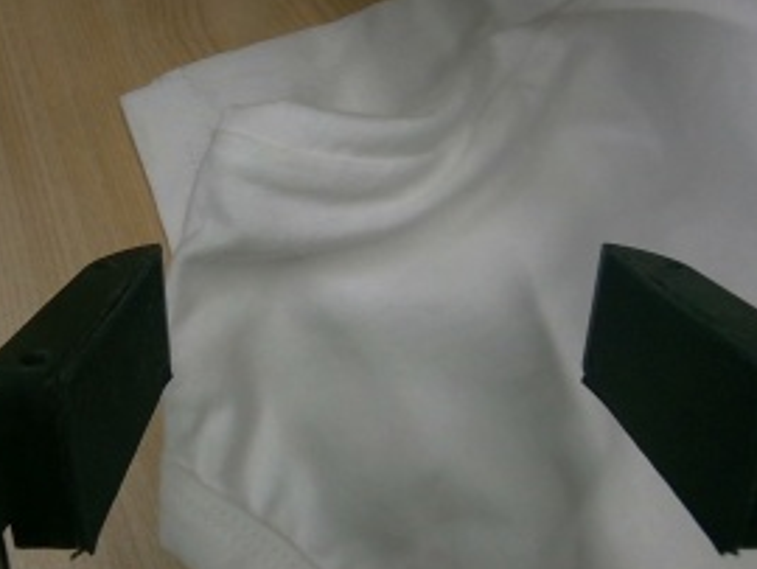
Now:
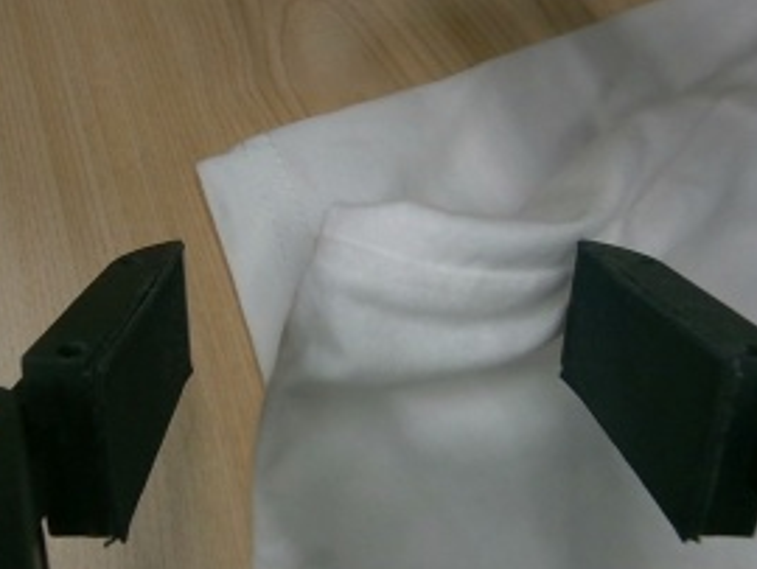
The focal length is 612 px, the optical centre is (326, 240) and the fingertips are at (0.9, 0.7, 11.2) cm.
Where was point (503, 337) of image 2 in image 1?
[370, 216]
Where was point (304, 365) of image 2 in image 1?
[202, 237]
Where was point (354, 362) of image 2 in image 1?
[241, 230]
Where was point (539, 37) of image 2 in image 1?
out of view
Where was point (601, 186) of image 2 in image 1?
[453, 91]
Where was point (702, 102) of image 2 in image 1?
[541, 27]
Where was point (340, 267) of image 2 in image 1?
[230, 152]
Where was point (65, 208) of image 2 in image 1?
[5, 141]
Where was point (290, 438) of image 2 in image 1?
[193, 299]
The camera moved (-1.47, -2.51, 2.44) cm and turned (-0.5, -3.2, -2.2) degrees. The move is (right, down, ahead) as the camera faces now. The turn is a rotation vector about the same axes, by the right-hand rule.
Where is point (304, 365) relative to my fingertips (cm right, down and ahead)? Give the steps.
In image 1: (202, 237)
Lens distortion: small
Corrected for the turn = (202, 237) rotated by (0.5, 3.2, 2.2) degrees = (238, 228)
Parallax in y = 228 − 365 = -137 px
Pixels from centre = 228 − 240 = -12 px
Depth = (focal length × move down − pixels from centre × move ahead) / parallax = (612 × (-2.51) − (-12) × 2.44) / (-137) = (-1536.12 − (-29.28)) / (-137) = -1506.84 / (-137) = 11.0 cm
Right of the camera = (x − centre x) × depth / focal length = (304 − 326) × 11.0 / 612 = -0.4 cm
Down from the camera = (y − centre y) × depth / focal length = (365 − 240) × 11.0 / 612 = 2.2 cm
From the fingertips = (right, down, depth) − fingertips = (-0.4, 2.2, 11.0) − (0.9, 0.7, 11.2) = (-1.3, 1.5, -0.2) cm
Between the fingers? maybe
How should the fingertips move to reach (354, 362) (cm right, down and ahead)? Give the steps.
In image 1: (241, 230)
Lens distortion: small
Corrected for the turn = (241, 230) rotated by (0.5, 3.2, 2.2) degrees = (276, 222)
Parallax in y = 222 − 362 = -140 px
Pixels from centre = 222 − 240 = -18 px
Depth = (focal length × move down − pixels from centre × move ahead) / parallax = (612 × (-2.51) − (-18) × 2.44) / (-140) = (-1536.12 − (-43.92)) / (-140) = -1492.2 / (-140) = 10.7 cm
Right of the camera = (x − centre x) × depth / focal length = (354 − 326) × 10.7 / 612 = 0.5 cm
Down from the camera = (y − centre y) × depth / focal length = (362 − 240) × 10.7 / 612 = 2.1 cm
From the fingertips = (right, down, depth) − fingertips = (0.5, 2.1, 10.7) − (0.9, 0.7, 11.2) = (-0.4, 1.4, -0.5) cm
Between the fingers? maybe
